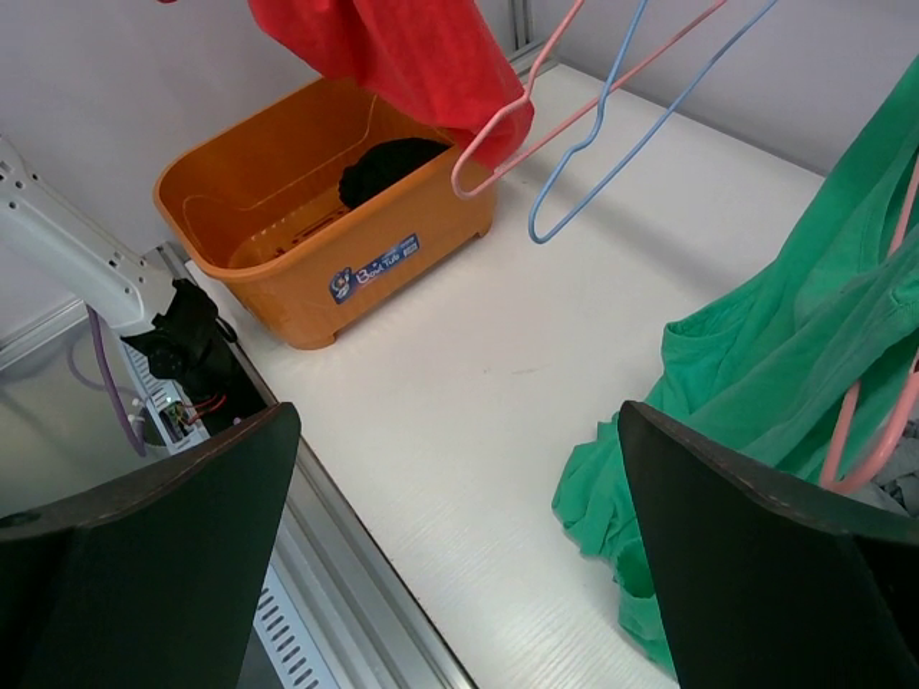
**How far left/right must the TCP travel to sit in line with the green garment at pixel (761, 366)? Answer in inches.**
7 in right

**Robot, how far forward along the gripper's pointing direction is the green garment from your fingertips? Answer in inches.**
5 in

